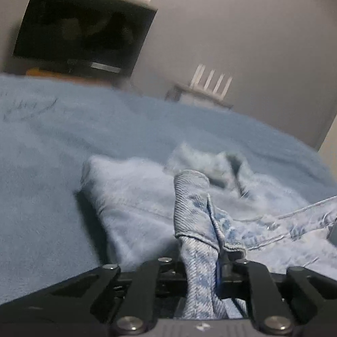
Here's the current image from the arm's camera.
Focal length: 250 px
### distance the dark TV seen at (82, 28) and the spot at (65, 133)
The vector from the dark TV seen at (82, 28) to the spot at (65, 133) has a length of 135 cm.

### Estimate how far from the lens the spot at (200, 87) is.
The depth of the spot at (200, 87) is 193 cm.

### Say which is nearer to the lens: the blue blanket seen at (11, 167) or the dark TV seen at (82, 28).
Comparing the blue blanket seen at (11, 167) with the dark TV seen at (82, 28), the nearer to the camera is the blue blanket.

